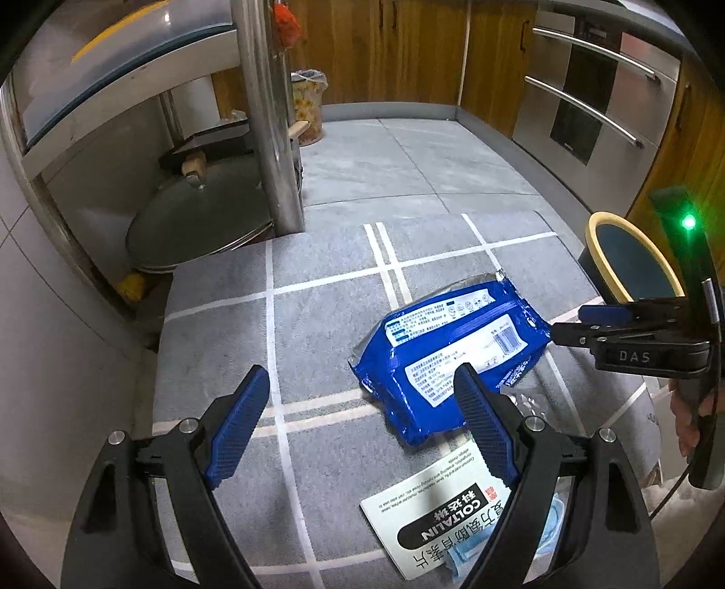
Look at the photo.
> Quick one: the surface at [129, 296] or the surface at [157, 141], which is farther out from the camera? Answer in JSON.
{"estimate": "surface at [157, 141]"}
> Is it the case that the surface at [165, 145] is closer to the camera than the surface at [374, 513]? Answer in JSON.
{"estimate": false}
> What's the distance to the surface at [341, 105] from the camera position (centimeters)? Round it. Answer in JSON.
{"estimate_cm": 110}
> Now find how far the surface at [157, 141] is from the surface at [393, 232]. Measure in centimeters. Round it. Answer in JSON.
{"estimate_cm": 71}
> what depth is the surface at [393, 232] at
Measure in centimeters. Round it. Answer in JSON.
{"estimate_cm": 31}
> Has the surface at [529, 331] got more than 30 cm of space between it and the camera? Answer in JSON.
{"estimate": false}
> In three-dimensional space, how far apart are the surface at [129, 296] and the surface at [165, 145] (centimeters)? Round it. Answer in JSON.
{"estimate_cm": 57}
